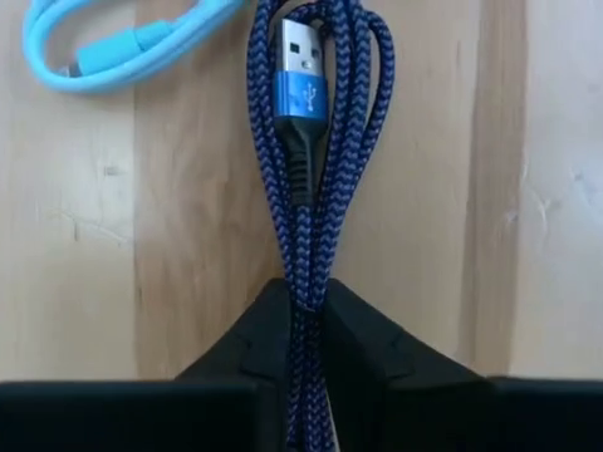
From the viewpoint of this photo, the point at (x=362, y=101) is 3.9 inches away.
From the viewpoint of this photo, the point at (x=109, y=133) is 4.1 inches away.
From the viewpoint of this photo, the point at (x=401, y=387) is 2.2 inches away.
